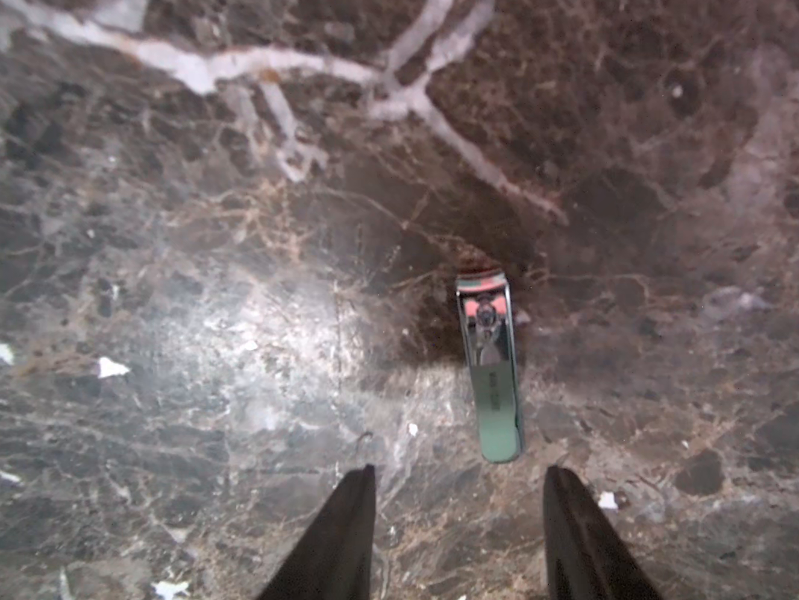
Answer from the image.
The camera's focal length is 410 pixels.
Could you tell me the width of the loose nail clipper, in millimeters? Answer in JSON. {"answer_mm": 13}
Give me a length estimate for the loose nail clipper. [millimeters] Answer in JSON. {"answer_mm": 56}
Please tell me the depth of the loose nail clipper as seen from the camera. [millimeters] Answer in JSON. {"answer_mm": 110}
